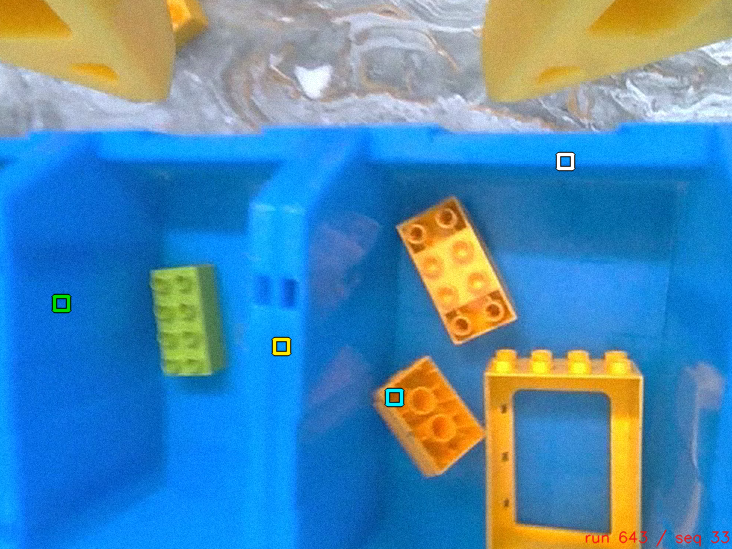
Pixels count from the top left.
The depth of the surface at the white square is 22.4 cm.
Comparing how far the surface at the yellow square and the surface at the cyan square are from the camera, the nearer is the surface at the yellow square.
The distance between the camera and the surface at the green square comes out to 28.8 cm.
